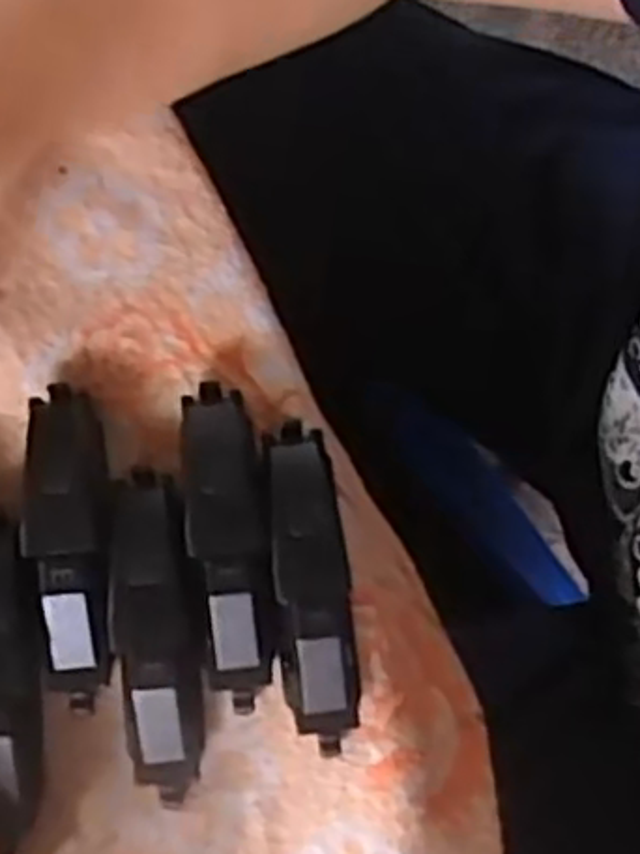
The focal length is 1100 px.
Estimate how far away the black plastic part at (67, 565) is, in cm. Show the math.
Edges: (69, 385), (73, 708)
Physical size ≈ 8.1 cm
Size in the image = √((73 - 69)² + (708 - 385)²) = 323 px
Distance from the camera = focal length × physical size / size in the image = 1100 × 8.1 / 323 = 27.6 cm
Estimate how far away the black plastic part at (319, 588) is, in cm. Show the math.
Edges: (296, 421), (325, 756)
Physical size ≈ 8.4 cm
Size in the image = √((325 - 296)² + (756 - 421)²) = 336 px
Distance from the camera = focal length × physical size / size in the image = 1100 × 8.4 / 336 = 27.5 cm
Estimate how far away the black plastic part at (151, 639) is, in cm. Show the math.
Edges: (142, 473), (171, 805)
Physical size ≈ 8.2 cm
Size in the image = √((171 - 142)² + (805 - 473)²) = 333 px
Distance from the camera = focal length × physical size / size in the image = 1100 × 8.2 / 333 = 27.1 cm
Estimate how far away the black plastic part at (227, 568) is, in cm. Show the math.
Edges: (217, 381), (241, 713)
Physical size ≈ 8.4 cm
Size in the image = √((241 - 217)² + (713 - 381)²) = 333 px
Distance from the camera = focal length × physical size / size in the image = 1100 × 8.4 / 333 = 27.7 cm
